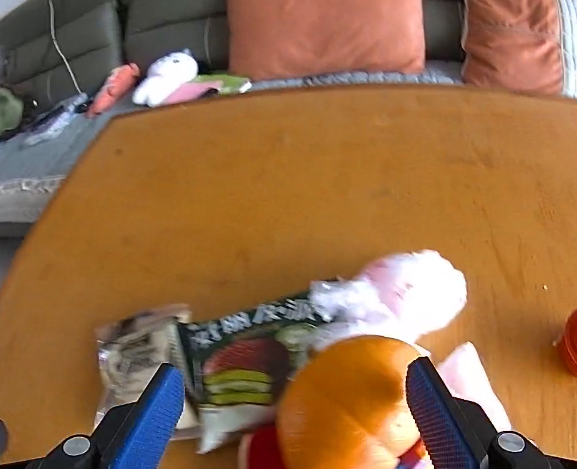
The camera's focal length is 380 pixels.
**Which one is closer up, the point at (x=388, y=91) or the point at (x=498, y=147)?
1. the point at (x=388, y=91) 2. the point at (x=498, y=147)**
2

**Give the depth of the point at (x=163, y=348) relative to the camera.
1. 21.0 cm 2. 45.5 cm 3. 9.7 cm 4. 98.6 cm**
1

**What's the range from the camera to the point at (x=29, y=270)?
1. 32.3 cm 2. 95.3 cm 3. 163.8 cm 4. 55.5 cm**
1

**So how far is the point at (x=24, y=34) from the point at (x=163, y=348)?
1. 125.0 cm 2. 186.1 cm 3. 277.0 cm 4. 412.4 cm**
2

